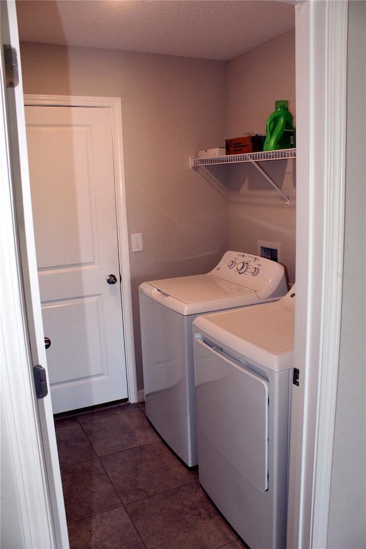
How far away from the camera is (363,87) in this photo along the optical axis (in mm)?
1276

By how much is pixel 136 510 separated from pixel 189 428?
0.47m

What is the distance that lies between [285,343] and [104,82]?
81.0 inches

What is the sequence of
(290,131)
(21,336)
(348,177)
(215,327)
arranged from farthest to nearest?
(290,131) > (215,327) > (348,177) > (21,336)

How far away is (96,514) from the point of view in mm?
2217

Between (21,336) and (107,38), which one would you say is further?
(107,38)

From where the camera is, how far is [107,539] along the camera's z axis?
6.77 ft

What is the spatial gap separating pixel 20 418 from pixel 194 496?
1501mm

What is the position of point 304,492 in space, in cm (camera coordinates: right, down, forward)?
(39, 70, 147)

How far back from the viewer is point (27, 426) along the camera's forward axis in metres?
1.12

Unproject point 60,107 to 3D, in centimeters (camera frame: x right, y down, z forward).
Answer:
(-75, -103, 282)

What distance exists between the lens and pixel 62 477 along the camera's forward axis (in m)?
2.51

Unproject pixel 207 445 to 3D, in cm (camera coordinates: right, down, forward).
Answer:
(12, 82, 218)

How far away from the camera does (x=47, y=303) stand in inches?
117

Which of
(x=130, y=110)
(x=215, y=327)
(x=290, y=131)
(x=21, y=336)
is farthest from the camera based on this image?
(x=130, y=110)

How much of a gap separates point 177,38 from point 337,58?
1.71 meters

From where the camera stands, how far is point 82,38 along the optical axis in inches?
103

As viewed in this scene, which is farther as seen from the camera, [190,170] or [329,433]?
[190,170]

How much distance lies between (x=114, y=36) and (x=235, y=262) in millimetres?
1512

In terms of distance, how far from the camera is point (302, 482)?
1.48 m

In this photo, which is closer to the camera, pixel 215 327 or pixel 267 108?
pixel 215 327

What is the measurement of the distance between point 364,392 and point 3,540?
112 cm

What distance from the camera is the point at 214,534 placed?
206 centimetres
